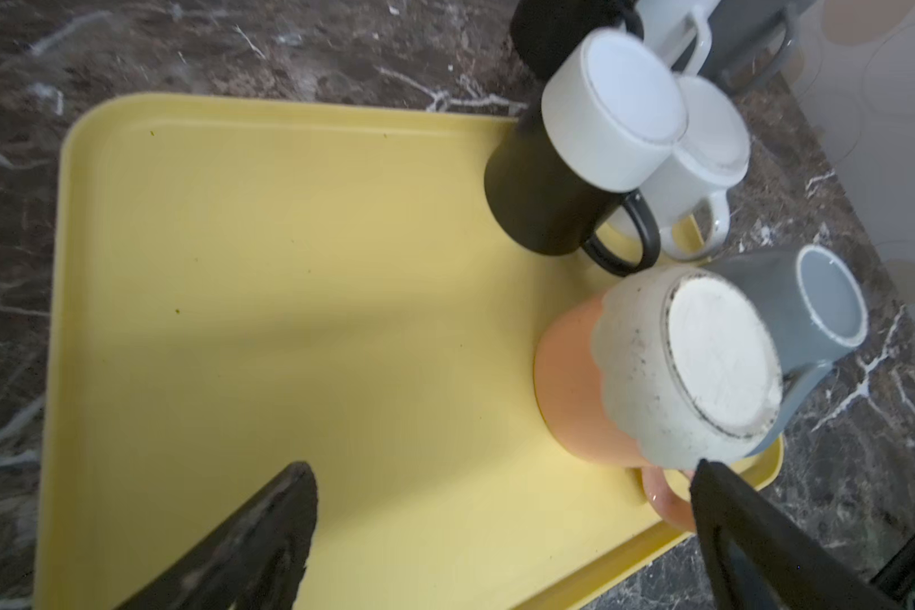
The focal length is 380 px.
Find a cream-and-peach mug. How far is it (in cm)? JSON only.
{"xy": [658, 366], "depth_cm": 14.9}
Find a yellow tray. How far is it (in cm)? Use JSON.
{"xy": [304, 305], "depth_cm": 19.0}
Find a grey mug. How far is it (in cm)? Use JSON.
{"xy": [801, 288], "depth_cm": 18.7}
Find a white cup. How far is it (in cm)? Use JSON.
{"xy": [676, 4], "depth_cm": 31.3}
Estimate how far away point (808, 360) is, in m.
0.193
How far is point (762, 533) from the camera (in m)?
0.070
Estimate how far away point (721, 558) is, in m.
0.084
